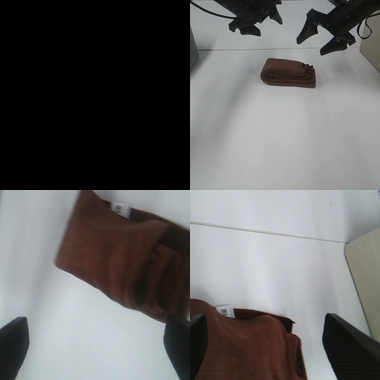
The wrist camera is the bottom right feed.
- Any idea how wide the small white tag at 225,311 is? A rough figure will do.
- 2 centimetres wide.
